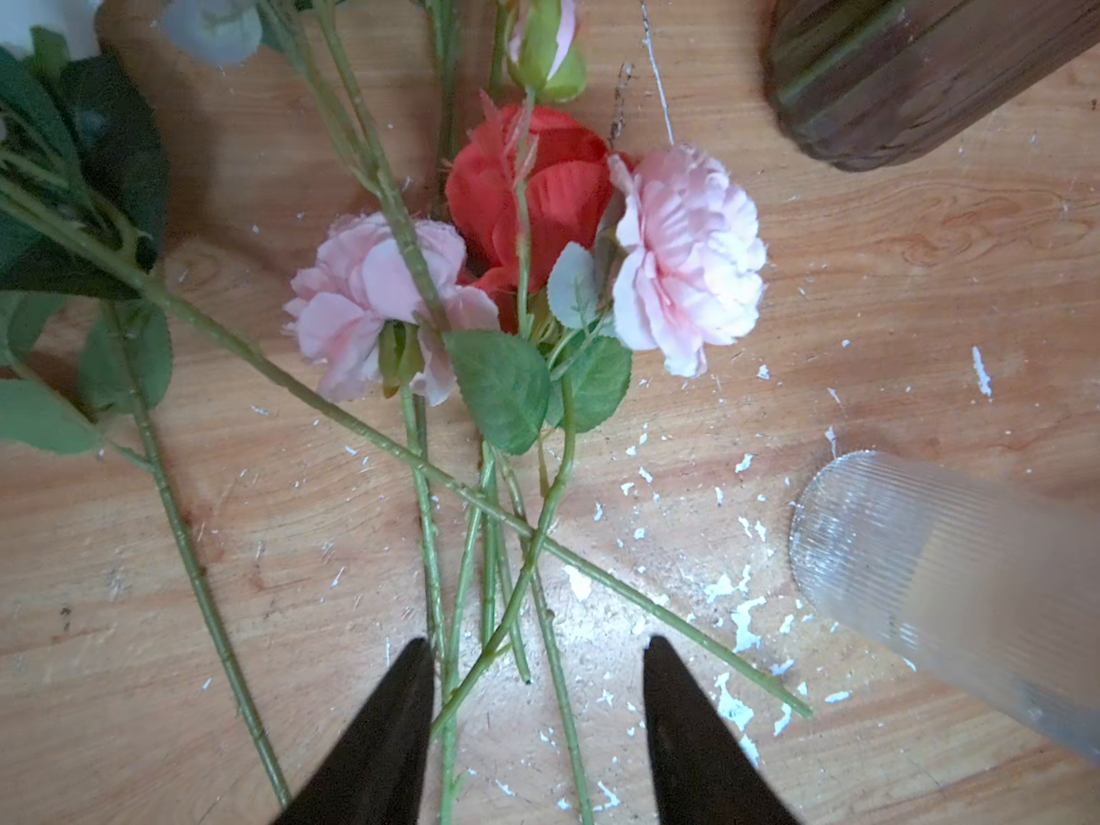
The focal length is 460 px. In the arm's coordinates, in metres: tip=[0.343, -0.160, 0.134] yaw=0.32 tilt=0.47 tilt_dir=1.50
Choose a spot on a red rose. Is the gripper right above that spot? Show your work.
Red rose: at (567, 190)
Spot straight below the gripper: (482, 515)
Error right in the image: about 0.025 m
Error up in the image: about 0.115 m
Image right, in the arm's axes = (cos(yaw), sin(yaw)) = (cos(0.32), sin(0.32)) = (0.949, 0.315)
Image up, in the arm's axes = (-sin(yaw), cos(yaw)) = (-0.315, 0.949)
Move = error right * image right + error up * image up = 0.025 * (0.949, 0.315) + 0.115 * (-0.315, 0.949) = (-0.013, 0.117) m
Goal = tip + move = (0.343, -0.160) + (-0.013, 0.117) = (0.330, -0.043) m
Length of the move = sqrt((-0.013)^2 + 0.117^2) = 0.118 m
Lined up (within 0.02 m)? 0.118 >= 0.02, so no
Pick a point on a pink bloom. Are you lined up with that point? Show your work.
Pink bloom: at (686, 293)
Spot straight below the gripper: (482, 515)
Error right in the image: about 0.060 m
Error up in the image: about 0.080 m
Image right, in the arm's axes = (cos(yaw), sin(yaw)) = (cos(0.32), sin(0.32)) = (0.949, 0.315)
Image up, in the arm's axes = (-sin(yaw), cos(yaw)) = (-0.315, 0.949)
Move = error right * image right + error up * image up = 0.060 * (0.949, 0.315) + 0.080 * (-0.315, 0.949) = (0.032, 0.095) m
Goal = tip + move = (0.343, -0.160) + (0.032, 0.095) = (0.375, -0.065) m
Length of the move = sqrt(0.032^2 + 0.095^2) = 0.100 m
Lined up (within 0.02 m)? 0.100 >= 0.02, so no
